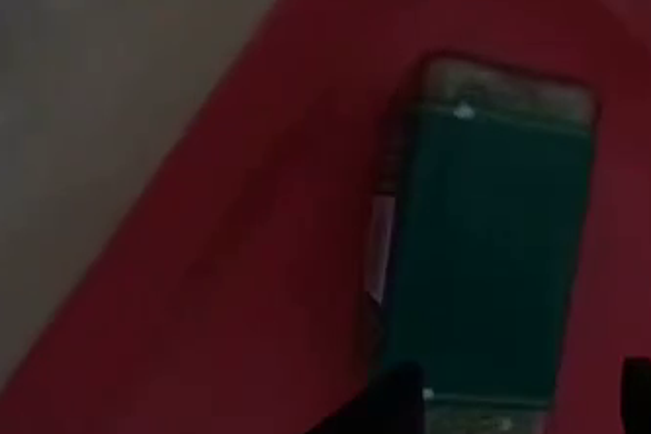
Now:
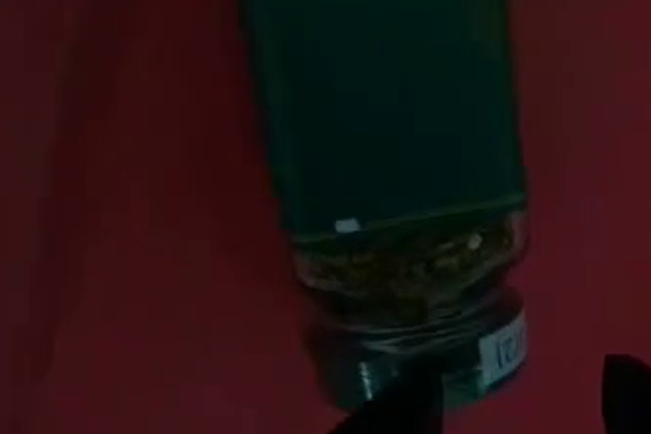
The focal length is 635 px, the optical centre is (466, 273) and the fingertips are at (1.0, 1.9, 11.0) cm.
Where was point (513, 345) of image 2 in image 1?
out of view
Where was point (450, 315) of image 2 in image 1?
out of view
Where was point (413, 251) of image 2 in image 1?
[461, 420]
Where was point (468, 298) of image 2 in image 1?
out of view
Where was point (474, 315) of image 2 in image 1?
out of view
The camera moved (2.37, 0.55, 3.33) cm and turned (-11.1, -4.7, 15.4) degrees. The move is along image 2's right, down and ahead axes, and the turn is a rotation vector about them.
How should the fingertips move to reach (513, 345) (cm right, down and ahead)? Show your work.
Match in image 1: out of view, so can't triangulate
Estimated depth ≈ 11.2 cm
Right of the camera = (x - centre x) × depth / focal length = (513 - 466) × 11.2 / 635 = 0.8 cm
Down from the camera = (y - centre y) × depth / focal length = (345 - 273) × 11.2 / 635 = 1.3 cm
From the fingertips = (right, down, depth) - fingertips = (0.8, 1.3, 11.2) - (1.0, 1.9, 11.0) = (-0.2, -0.6, 0.2) cm
Between the fingers? yes
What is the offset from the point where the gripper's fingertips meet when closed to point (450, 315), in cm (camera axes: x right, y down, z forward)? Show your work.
Match in image 1: out of view, so can't triangulate
Estimated depth ≈ 10.7 cm
Right of the camera = (x - centre x) × depth / focal length = (450 - 466) × 10.7 / 635 = -0.3 cm
Down from the camera = (y - centre y) × depth / focal length = (315 - 273) × 10.7 / 635 = 0.7 cm
From the fingertips = (right, down, depth) - fingertips = (-0.3, 0.7, 10.7) - (1.0, 1.9, 11.0) = (-1.3, -1.2, -0.3) cm
Between the fingers? maybe
